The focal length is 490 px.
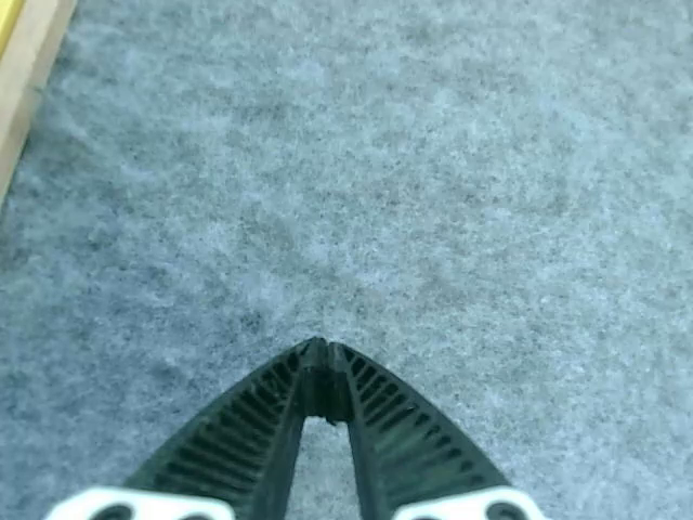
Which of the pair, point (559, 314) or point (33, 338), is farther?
point (559, 314)

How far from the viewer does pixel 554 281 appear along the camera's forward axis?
0.519 feet

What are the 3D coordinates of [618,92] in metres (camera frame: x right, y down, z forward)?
(0.093, -0.061, 0.178)

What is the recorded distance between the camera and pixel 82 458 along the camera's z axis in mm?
129

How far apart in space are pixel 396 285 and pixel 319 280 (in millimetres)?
24

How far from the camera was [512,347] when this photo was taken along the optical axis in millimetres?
152

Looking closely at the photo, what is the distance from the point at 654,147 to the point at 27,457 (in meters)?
0.218

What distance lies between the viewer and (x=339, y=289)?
0.149 m

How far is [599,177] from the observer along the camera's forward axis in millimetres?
169

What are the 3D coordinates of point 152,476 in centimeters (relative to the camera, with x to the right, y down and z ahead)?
(-3.4, 3.5, 8.0)

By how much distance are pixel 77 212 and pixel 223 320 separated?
0.176ft

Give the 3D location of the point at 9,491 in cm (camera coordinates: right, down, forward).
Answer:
(-9.1, 6.0, 12.5)

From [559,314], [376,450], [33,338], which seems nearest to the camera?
[376,450]

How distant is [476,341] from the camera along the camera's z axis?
0.151m

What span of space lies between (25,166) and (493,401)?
0.513 feet

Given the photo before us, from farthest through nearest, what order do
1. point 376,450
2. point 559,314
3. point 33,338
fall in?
point 559,314, point 33,338, point 376,450

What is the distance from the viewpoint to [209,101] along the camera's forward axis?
15.7 centimetres

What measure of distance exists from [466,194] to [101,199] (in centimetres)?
11.3

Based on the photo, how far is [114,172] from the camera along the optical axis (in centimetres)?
14.8

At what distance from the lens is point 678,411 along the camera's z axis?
154 mm

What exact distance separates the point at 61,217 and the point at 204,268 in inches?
1.72

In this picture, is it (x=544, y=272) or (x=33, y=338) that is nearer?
(x=33, y=338)

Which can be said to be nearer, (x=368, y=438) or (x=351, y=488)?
(x=368, y=438)
